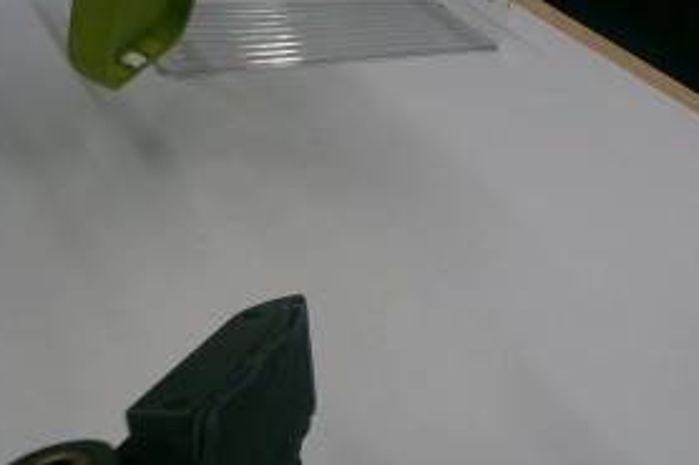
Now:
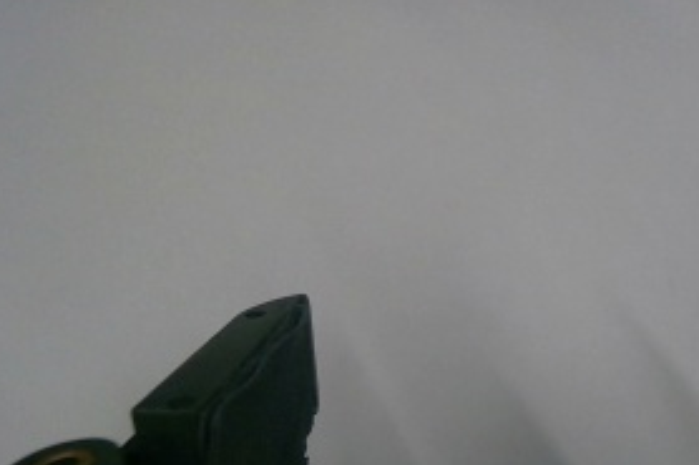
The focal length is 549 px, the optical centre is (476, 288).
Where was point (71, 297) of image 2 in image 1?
[11, 440]
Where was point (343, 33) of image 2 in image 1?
[247, 191]
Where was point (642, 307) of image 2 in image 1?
[499, 397]
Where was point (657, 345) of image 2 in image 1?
[512, 426]
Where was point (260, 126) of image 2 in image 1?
[177, 277]
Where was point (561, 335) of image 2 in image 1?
[433, 427]
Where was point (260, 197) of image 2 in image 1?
[178, 337]
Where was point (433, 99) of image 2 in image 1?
[325, 240]
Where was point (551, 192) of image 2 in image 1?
[425, 309]
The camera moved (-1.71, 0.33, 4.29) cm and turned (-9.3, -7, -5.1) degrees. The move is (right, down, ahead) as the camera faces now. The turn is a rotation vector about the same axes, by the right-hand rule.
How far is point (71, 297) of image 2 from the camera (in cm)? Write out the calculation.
Same point in image 1: (11, 440)
Lens distortion: small
Without the rotation = (11, 440) rotated by (9.3, 7, 5.1) degrees = (118, 304)
Shift in x = 118 - 71 = 47 px
Pixels from centre = 118 - 476 = -358 px
Depth = (focal length * move right - pixels from centre * move ahead) / shift = (549 * (-1.71) - (-358) * 4.29) / 47 = (-938.79 - (-1535.82)) / 47 = 597.03 / 47 = 12.7 cm
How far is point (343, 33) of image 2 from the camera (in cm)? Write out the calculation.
Same point in image 1: (247, 191)
Lens distortion: small
Without the rotation = (247, 191) rotated by (9.3, 7, 5.1) degrees = (327, 84)
Shift in y = 84 - 33 = 51 px
Pixels from centre = 84 - 288 = -204 px
Depth = (focal length * move down - pixels from centre * move ahead) / shift = (549 * 0.33 - (-204) * 4.29) / 51 = (181.17 - (-875.16)) / 51 = 1056.33 / 51 = 20.7 cm
